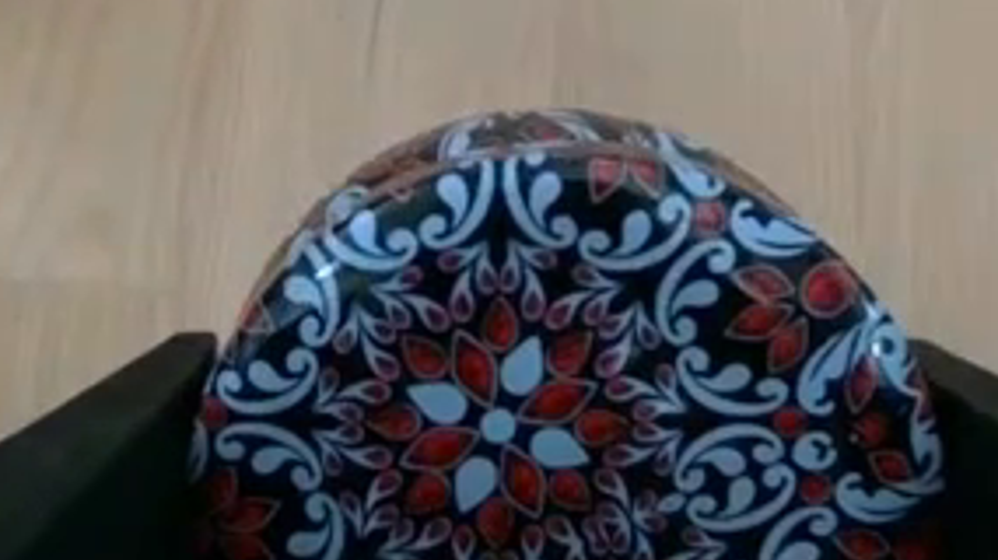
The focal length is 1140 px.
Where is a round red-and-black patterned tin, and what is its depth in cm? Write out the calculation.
Position in the image: (569, 467)
Endpoints: (194, 470), (943, 470)
Size in the image = 943 - 194 = 749 px
Actual size ≈ 5.7 cm
Depth = focal length × actual size / size in the image = 1140 × 5.7 / 749 = 8.7 cm
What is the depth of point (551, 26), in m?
0.17
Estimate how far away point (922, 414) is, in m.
0.09
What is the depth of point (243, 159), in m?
0.16
